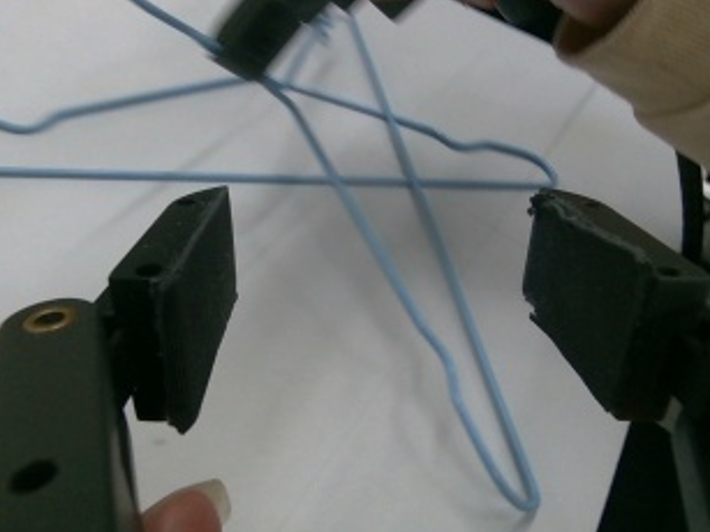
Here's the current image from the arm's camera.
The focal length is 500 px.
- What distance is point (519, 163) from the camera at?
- roughly 35.3cm
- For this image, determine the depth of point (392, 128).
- roughly 35.0cm
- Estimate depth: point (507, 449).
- roughly 23.0cm
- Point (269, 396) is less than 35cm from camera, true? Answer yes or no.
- yes
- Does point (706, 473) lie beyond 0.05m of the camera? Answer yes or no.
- yes
